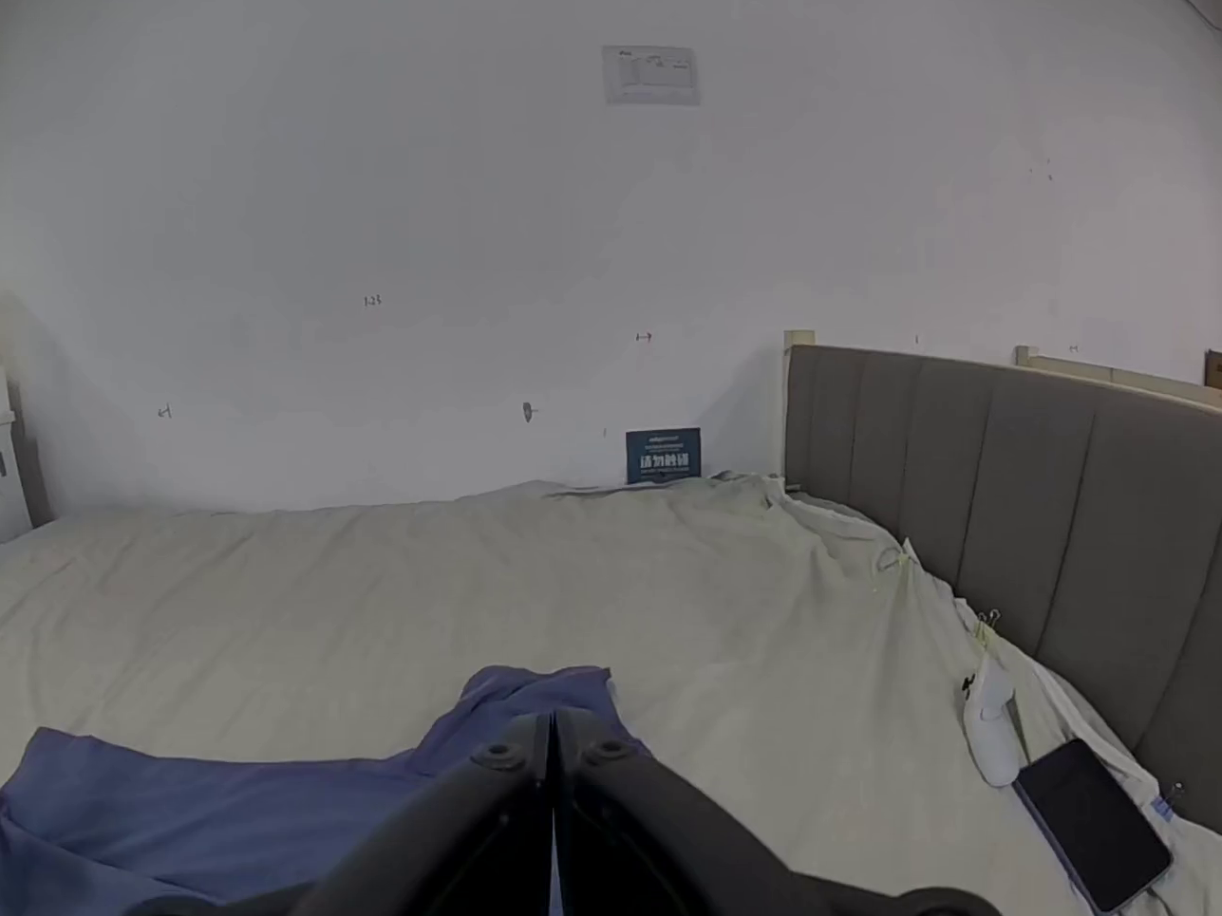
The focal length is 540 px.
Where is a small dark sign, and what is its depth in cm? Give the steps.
Location: (651, 453)
Edge pixels: (627, 456), (700, 454)
Size in pixels = √((700 − 627)² + (456 − 454)²) = 73 px
Physical size ≈ 17.5 cm
Depth = focal length × physical size / size in pixels = 540 × 17.5 / 73 = 129.5 cm
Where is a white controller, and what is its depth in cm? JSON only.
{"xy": [993, 741], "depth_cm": 32.2}
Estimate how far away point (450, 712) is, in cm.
45.1
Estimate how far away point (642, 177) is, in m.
1.075
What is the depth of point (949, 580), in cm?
55.4
